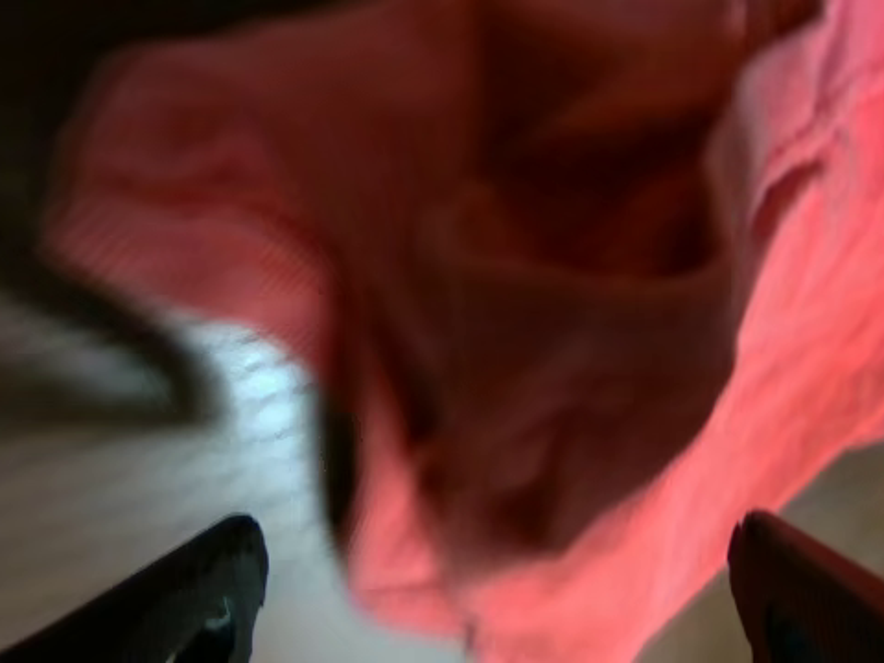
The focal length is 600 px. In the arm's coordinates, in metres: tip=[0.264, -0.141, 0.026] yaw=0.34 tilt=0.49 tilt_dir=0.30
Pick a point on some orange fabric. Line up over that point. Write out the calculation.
Orange fabric: at (492, 192)
Going straight down, the gripper lands at: (465, 500)
Offset right in the image ≈ 0.015 m
Offset up in the image ≈ 0.048 m
Image right, in the arm's axes = (cos(yaw), sin(yaw)) = (cos(0.34), sin(0.34)) = (0.943, 0.333)
Image up, in the arm's axes = (-sin(yaw), cos(yaw)) = (-0.333, 0.943)
Move = offset right * image right + offset up * image up = 0.015 * (0.943, 0.333) + 0.048 * (-0.333, 0.943) = (-0.002, 0.050) m
New position = tip + move = (0.264, -0.141) + (-0.002, 0.050) = (0.262, -0.091) m
Distance to move = sqrt((-0.002)^2 + 0.050^2) = 0.050 m
Lined up already (within 0.02 m)? 0.050 >= 0.02, so no
